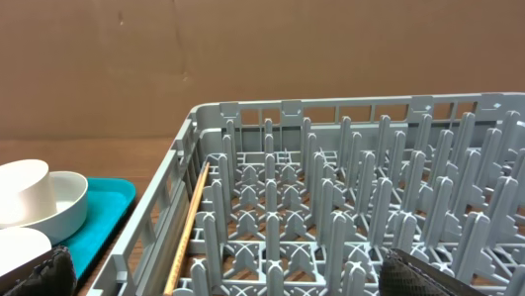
Operator: Along the direction of approach, how far does the thin wooden stick @ column 187, row 233 lie ahead of the tips in centimetres? Leave out the unit.
Robot: 19.8
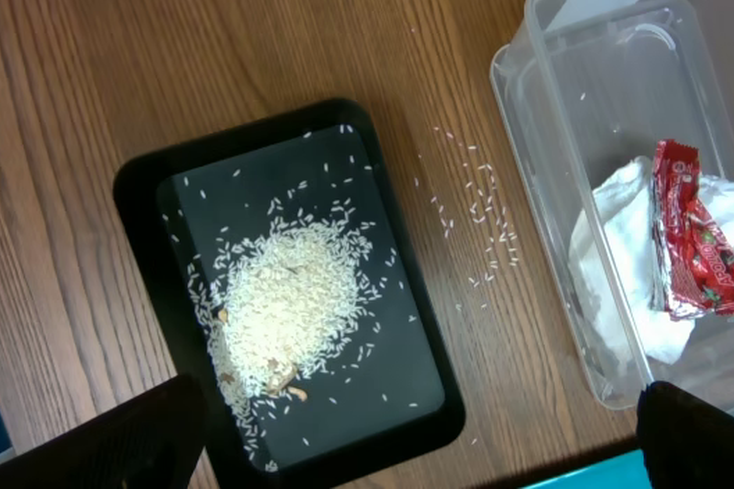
Operator: Along the direction of approach, how far does the red wrapper lie ahead of the tips in centimetres? Leave out the unit.
Robot: 23.1
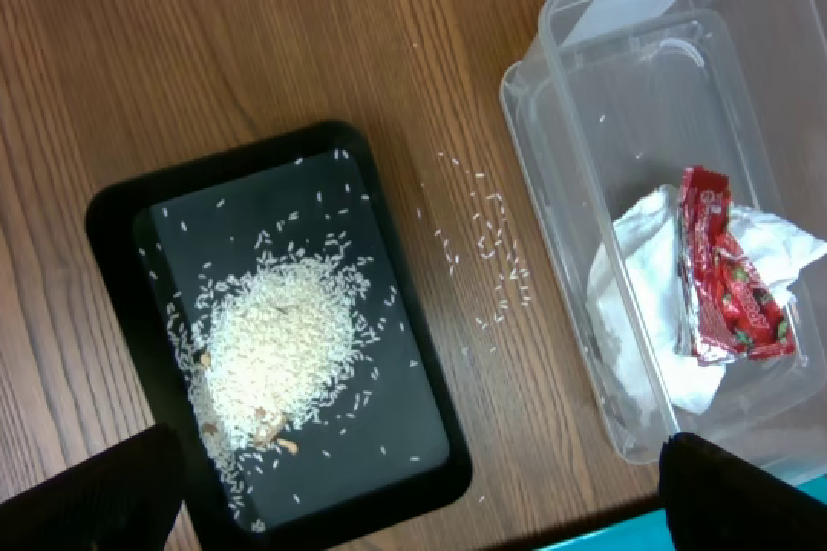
Operator: Along the direction of approach, how far does the tub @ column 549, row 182 lie ahead of the tips in centimetres? Leave out the unit.
Robot: 29.7
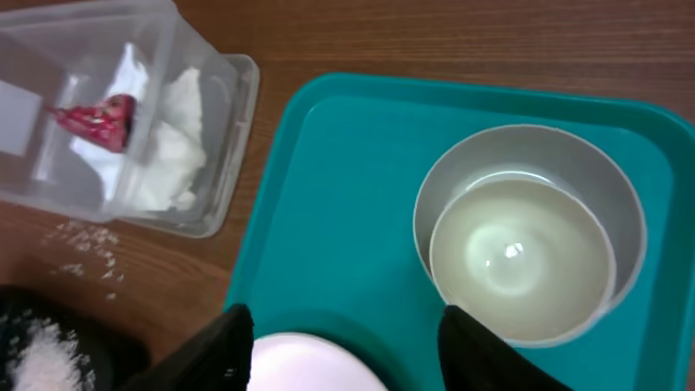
Operator: Along the direction of approach, how far does the teal tray @ column 338, row 196 lie ahead of the tips in centimetres? Leave out the unit.
Robot: 20.0
